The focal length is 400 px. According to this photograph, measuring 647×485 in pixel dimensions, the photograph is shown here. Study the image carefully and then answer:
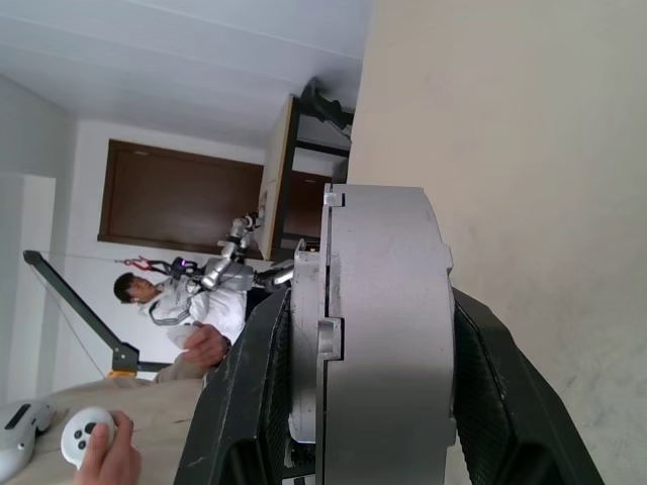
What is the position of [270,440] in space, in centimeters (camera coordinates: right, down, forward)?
(-0.8, 3.3, 6.3)

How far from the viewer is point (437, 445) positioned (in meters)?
0.07

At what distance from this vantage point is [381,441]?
2.90 inches

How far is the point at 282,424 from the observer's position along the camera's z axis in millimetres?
75

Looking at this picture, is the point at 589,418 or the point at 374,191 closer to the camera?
the point at 374,191

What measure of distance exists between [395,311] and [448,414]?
0.02 meters

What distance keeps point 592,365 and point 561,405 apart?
161 mm

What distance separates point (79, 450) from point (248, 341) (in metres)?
0.52

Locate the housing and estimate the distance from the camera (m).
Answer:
[389, 333], 0.073 m

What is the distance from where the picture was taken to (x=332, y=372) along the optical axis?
72 mm

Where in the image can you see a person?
(186, 304)

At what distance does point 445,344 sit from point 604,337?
16.2 centimetres

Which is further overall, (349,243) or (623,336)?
(623,336)

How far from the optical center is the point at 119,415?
19.44 inches

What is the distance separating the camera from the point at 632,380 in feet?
0.56

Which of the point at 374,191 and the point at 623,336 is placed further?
the point at 623,336

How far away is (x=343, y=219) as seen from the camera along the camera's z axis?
0.291 feet

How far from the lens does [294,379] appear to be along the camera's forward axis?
8.0cm

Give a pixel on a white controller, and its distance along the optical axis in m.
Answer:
(74, 442), 0.456 m

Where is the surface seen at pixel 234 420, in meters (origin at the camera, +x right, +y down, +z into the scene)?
(-0.013, 0.029, 0.062)
